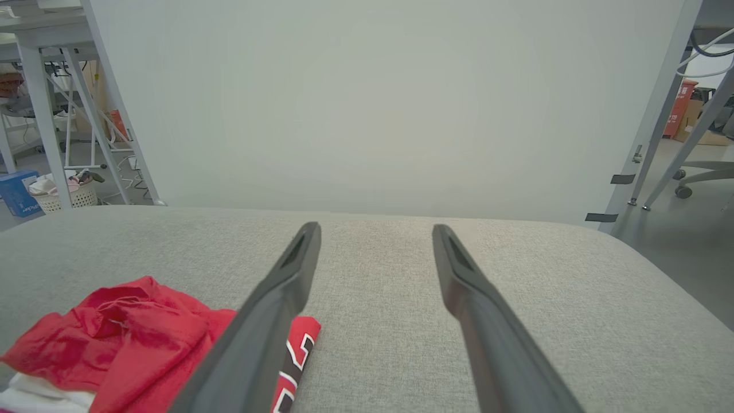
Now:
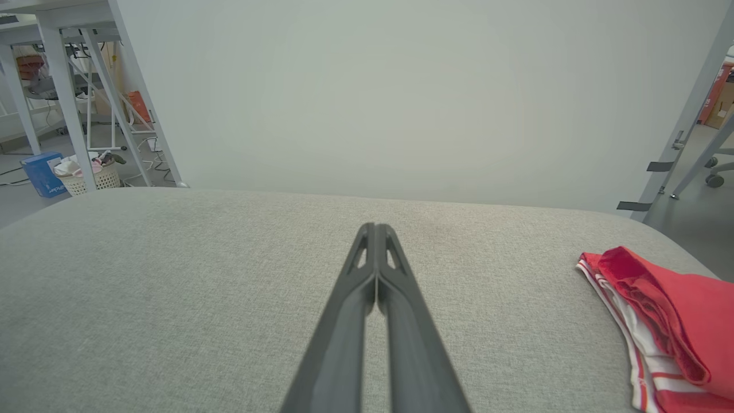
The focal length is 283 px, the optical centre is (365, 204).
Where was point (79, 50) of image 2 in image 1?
[60, 68]
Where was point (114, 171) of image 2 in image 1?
[92, 190]
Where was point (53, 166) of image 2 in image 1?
[27, 184]
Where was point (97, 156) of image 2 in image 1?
[75, 174]
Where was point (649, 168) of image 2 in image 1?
[612, 181]
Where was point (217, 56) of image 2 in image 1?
[195, 76]
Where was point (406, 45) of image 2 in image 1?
[378, 67]
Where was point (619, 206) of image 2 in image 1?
[587, 218]
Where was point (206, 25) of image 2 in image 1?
[185, 46]
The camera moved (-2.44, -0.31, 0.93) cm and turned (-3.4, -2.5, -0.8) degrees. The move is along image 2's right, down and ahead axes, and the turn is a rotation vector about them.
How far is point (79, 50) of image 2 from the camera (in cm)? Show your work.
Match in image 1: (60, 68)
Lens distortion: too large to triangulate
Estimated depth ≈ 188.5 cm
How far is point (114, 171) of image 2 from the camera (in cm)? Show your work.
Match in image 1: (92, 190)
Lens distortion: too large to triangulate
Estimated depth ≈ 139.6 cm
